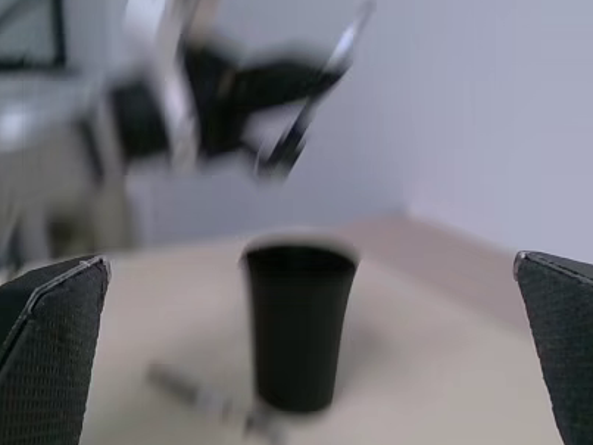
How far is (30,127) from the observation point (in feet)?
0.89

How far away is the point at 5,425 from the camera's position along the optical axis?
60 millimetres

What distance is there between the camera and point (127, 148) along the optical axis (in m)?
0.31

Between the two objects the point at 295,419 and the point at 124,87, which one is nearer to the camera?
the point at 124,87

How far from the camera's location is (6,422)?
6.0 cm

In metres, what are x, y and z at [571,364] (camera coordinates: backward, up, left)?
(-0.086, -0.021, -0.040)

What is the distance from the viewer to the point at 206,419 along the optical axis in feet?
1.33

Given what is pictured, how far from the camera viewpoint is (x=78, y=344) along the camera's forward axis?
83 mm

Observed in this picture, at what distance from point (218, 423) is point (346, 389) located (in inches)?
4.12

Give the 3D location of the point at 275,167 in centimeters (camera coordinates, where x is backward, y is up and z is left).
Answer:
(-36.2, 3.4, 1.3)

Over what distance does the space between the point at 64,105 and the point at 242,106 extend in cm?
9.5

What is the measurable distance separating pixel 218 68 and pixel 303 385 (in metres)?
0.22

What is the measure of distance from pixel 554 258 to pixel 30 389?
8.1 centimetres

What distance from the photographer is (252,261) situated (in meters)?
0.44

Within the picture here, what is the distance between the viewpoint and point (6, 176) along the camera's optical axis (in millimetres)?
270

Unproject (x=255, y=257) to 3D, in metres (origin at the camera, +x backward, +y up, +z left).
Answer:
(-0.441, -0.026, 0.032)

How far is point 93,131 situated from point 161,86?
0.04m

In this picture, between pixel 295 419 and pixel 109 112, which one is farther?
pixel 295 419

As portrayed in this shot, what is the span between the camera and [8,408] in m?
0.06

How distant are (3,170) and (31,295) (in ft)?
0.74
